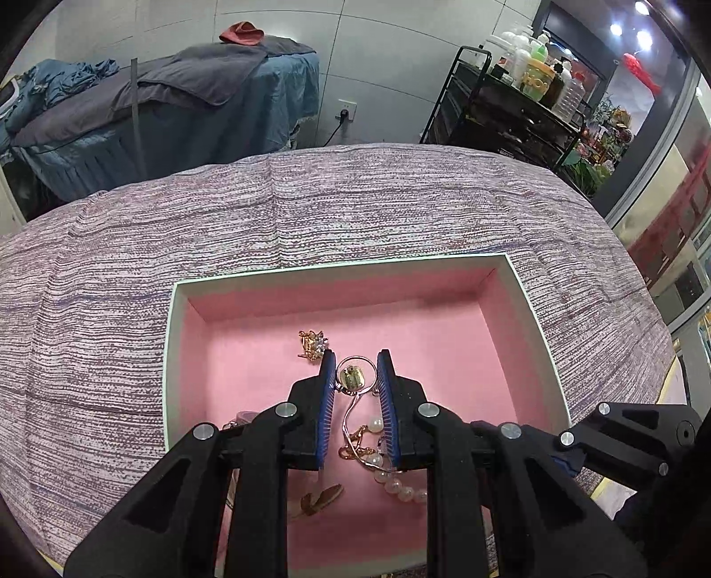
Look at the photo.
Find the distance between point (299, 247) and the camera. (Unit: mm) 195 mm
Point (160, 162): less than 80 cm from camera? yep
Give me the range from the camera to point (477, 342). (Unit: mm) 173 mm
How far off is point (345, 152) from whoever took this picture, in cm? 27.9 cm
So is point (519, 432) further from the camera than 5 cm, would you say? yep
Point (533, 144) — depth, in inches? 22.4 in
